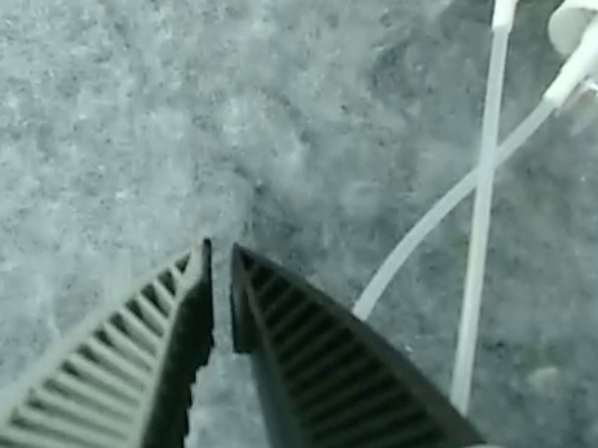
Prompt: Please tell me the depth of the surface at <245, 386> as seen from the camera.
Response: 14.0cm

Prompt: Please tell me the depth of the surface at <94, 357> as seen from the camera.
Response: 10.4cm

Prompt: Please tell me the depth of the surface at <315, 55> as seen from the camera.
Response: 15.0cm

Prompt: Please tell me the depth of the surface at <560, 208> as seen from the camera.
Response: 14.5cm

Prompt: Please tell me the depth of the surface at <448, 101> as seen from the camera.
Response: 14.8cm

